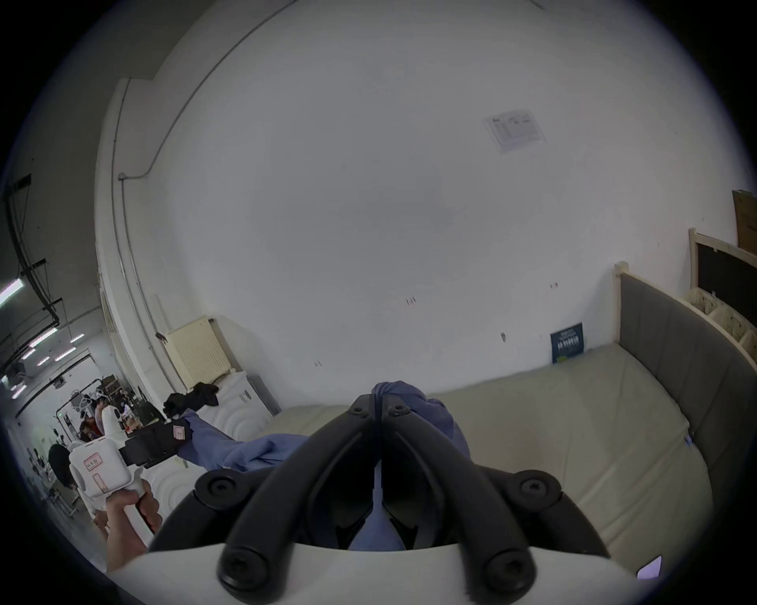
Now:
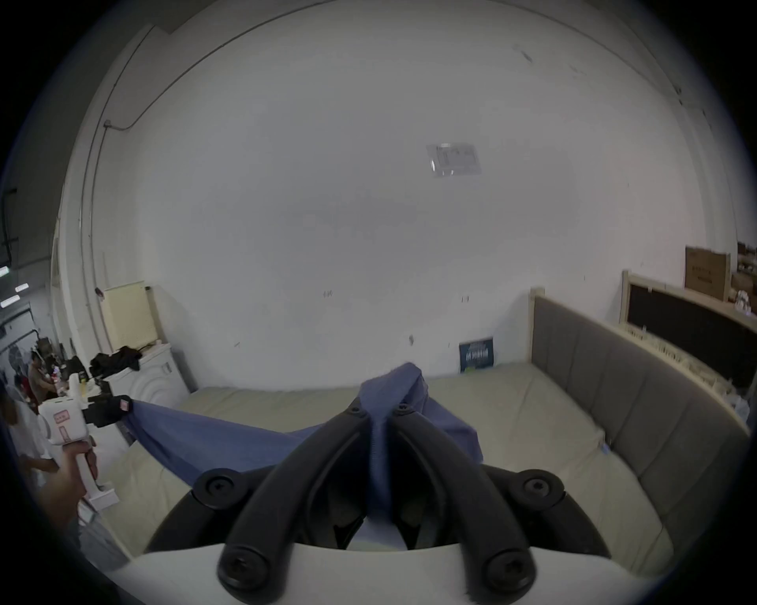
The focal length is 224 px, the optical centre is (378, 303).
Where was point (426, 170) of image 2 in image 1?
[486, 148]
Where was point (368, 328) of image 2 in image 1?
[456, 330]
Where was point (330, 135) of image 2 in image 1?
[371, 128]
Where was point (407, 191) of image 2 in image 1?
[474, 176]
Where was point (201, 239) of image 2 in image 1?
[257, 266]
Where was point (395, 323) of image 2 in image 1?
[484, 322]
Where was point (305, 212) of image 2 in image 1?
[367, 219]
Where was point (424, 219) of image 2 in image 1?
[499, 204]
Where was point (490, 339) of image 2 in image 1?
[579, 325]
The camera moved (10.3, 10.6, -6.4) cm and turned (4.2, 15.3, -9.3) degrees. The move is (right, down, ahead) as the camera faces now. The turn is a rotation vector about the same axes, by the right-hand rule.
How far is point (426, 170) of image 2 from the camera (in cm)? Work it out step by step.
Same point in image 1: (486, 148)
Lens distortion: too large to triangulate
Estimated depth ≈ 85.4 cm
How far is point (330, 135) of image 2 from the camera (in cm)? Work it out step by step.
Same point in image 1: (371, 128)
Lens distortion: too large to triangulate
Estimated depth ≈ 83.9 cm
